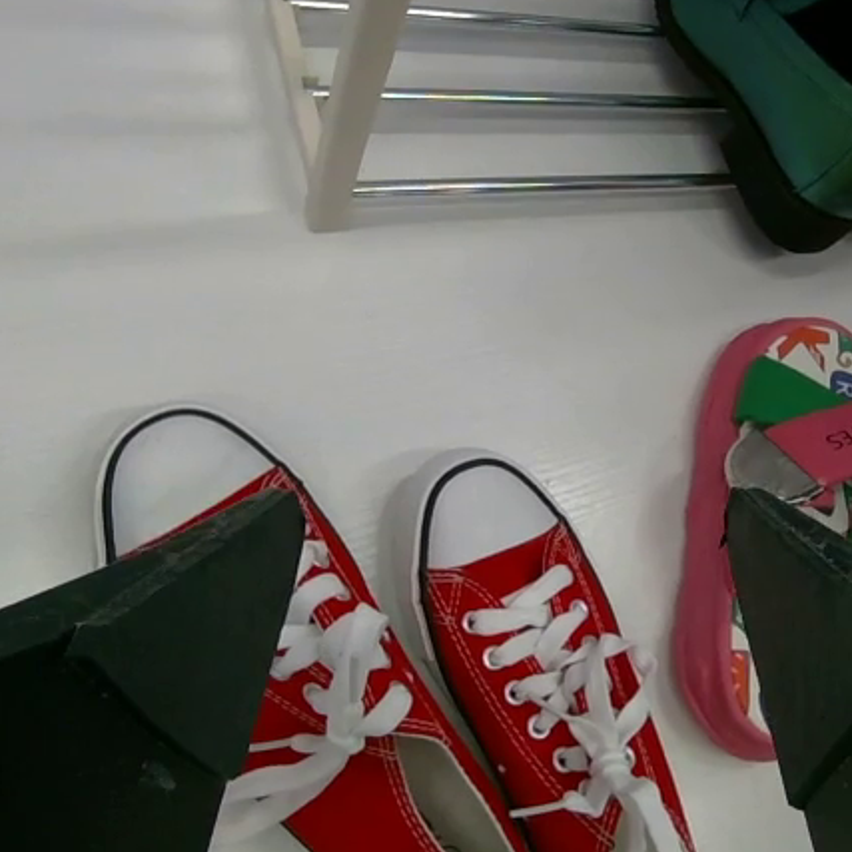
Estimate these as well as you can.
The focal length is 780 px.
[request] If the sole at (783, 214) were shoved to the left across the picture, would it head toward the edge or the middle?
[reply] the middle
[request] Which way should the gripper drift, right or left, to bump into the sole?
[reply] right
